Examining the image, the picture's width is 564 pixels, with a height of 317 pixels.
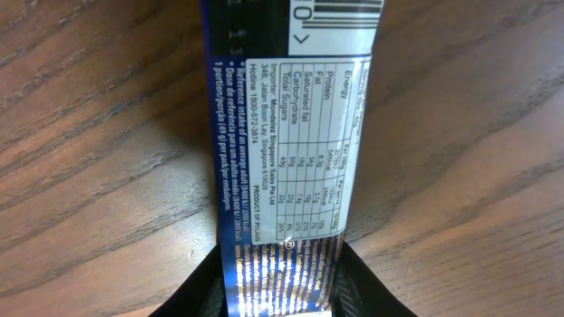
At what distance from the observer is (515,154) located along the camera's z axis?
8.2 centimetres

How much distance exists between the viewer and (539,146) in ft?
0.265

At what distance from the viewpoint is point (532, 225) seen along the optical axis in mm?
94

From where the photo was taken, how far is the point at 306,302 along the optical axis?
2.97 inches

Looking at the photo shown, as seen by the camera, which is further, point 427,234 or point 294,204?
point 427,234

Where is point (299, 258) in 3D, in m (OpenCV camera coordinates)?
(0.004, 0.023, 0.068)

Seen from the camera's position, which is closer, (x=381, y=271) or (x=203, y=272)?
(x=203, y=272)

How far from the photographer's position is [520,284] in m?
0.108

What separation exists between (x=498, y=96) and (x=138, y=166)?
0.309ft

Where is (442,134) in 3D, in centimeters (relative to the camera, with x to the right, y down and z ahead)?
(4.2, -0.6, 7.8)

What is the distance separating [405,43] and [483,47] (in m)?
0.019

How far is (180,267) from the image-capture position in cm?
9.6

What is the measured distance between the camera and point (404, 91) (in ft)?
0.236

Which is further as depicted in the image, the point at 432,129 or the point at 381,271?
the point at 381,271

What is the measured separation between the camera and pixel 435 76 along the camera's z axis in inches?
2.77

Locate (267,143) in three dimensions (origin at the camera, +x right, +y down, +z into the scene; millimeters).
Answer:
(-3, -3, 54)

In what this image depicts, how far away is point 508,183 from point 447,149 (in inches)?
0.95

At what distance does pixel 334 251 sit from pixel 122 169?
59 mm

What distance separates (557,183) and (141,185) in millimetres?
120

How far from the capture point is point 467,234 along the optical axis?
0.095 metres
